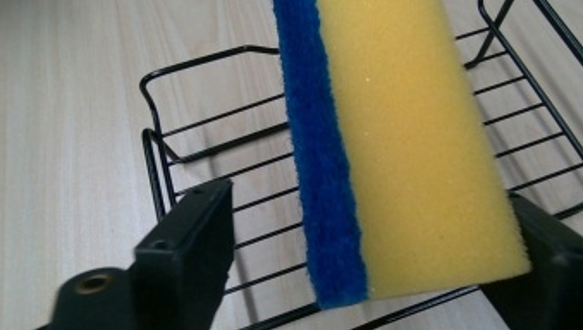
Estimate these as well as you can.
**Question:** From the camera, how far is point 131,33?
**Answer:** About 28.3 cm.

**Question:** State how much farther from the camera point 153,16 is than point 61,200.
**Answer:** About 5.4 cm.

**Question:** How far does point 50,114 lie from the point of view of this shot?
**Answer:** About 26.2 cm.

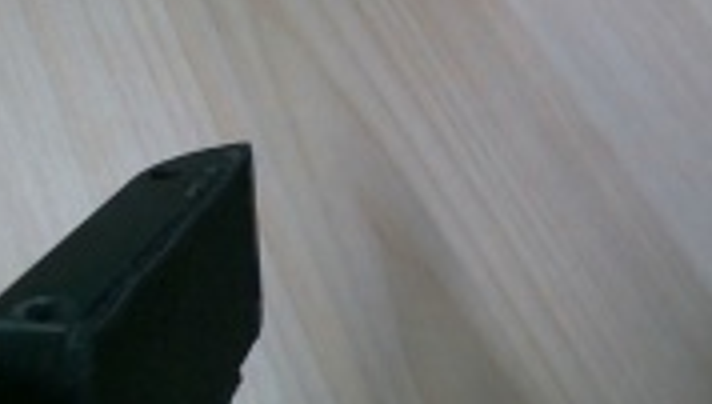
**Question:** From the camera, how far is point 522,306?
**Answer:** About 13.4 cm.

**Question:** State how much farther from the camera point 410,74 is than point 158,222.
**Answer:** About 7.0 cm.

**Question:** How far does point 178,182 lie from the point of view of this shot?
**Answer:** About 8.8 cm.

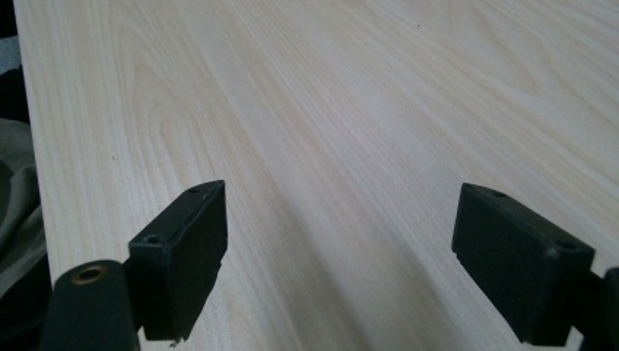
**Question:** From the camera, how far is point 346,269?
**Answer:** About 12.6 cm.

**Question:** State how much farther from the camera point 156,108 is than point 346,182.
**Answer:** About 3.3 cm.

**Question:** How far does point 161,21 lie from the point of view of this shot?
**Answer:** About 21.3 cm.

